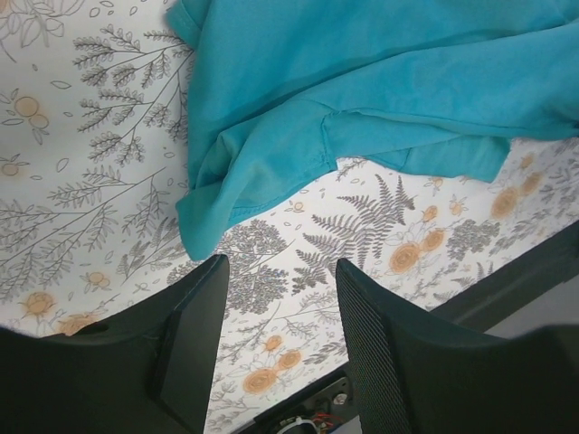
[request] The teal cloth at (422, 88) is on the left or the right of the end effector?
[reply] right
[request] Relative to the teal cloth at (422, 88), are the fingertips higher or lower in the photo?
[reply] lower
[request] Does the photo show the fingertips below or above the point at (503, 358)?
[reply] above
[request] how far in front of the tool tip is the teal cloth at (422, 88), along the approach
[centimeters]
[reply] 18.4
